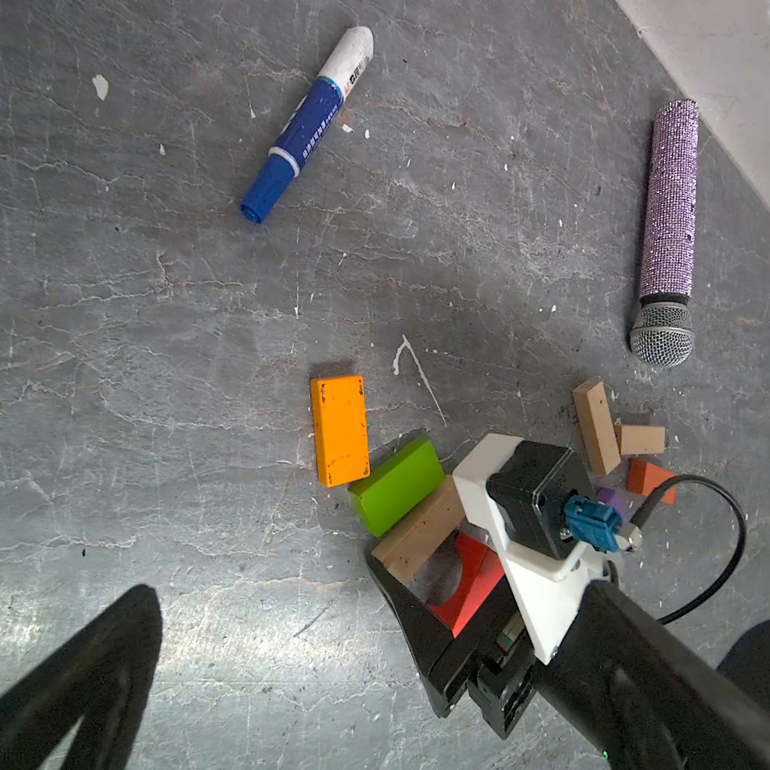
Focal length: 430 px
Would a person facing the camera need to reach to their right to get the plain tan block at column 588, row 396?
no
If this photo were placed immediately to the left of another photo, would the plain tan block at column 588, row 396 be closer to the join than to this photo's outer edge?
yes
